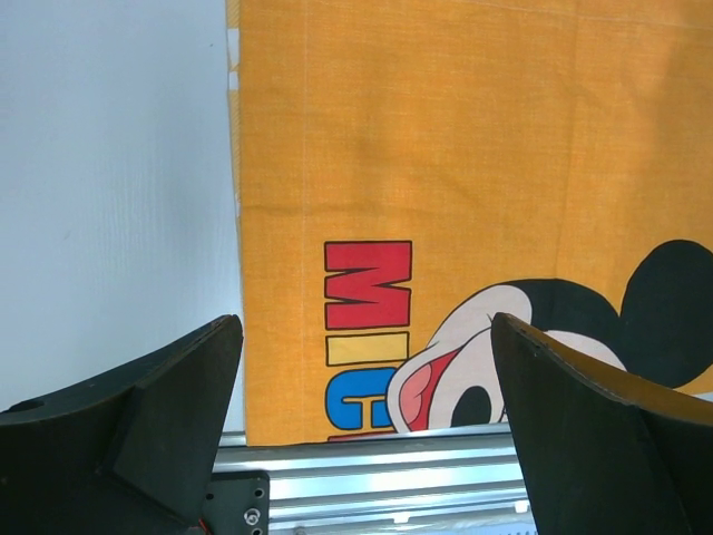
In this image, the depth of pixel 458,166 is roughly 36.0 centimeters.
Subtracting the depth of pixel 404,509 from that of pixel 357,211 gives -7.4 centimeters.
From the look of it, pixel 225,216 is 32.9 centimeters from the camera.
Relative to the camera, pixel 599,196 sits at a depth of 39.5 centimeters.
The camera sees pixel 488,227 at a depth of 37.7 centimeters.
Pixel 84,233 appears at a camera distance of 31.0 centimeters.
